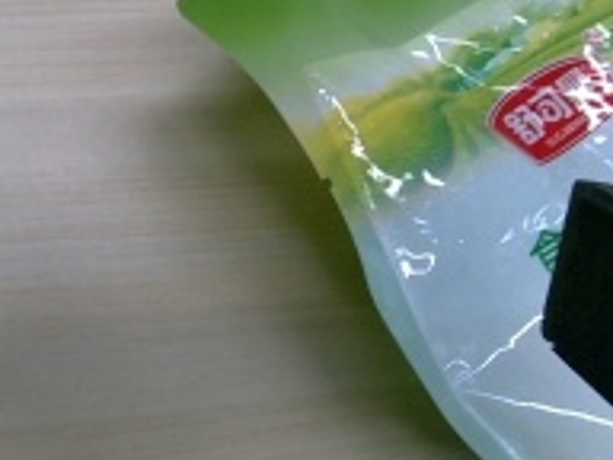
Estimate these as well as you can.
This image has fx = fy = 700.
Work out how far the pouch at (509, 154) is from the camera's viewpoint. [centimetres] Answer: around 16.8 centimetres
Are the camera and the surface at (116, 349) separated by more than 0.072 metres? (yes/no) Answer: yes
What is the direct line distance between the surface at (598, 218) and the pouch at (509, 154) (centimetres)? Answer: around 7.9 centimetres
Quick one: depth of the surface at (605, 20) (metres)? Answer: around 0.187 metres
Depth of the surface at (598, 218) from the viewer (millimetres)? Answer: around 92 millimetres
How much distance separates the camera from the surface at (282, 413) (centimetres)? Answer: around 15.7 centimetres
